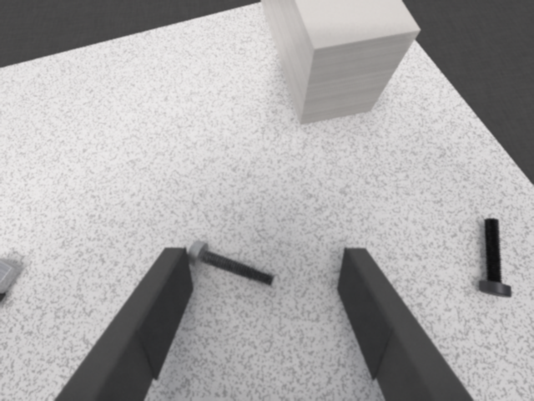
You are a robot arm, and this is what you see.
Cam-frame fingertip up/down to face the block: up
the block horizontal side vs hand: right
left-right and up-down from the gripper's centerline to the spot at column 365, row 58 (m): 0.043 to the right, 0.082 up
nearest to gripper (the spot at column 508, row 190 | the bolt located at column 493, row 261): bolt located at column 493, row 261
